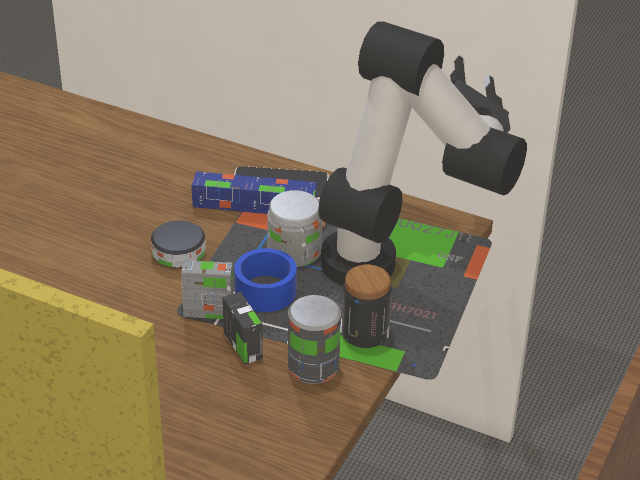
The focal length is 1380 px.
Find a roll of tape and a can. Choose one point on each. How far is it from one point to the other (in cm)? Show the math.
Roll of tape: at (266, 267), depth ~ 214.8 cm
Can: at (314, 339), depth ~ 191.6 cm
Gap across the image ~ 12.1 cm
Depth gap = 214.8 - 191.6 = 23.2 cm
Total distance = sqrt(gap across the image**2 + depth gap**2) = sqrt(12.1**2 + 23.2**2) = 26.2 cm
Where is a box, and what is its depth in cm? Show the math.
Location: (242, 328)
Opposite edges: (224, 297), (262, 358)
Apparent size = sqrt((262 - 224)**2 + (358 - 297)**2) = 72 px
Real size ~ 10.4 cm
Distance = focal length * real size / apparent size = 1380 * 10.4 / 72 = 199.3 cm
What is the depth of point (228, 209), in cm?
228.5
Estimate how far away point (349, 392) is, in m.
1.963
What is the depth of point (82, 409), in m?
1.284
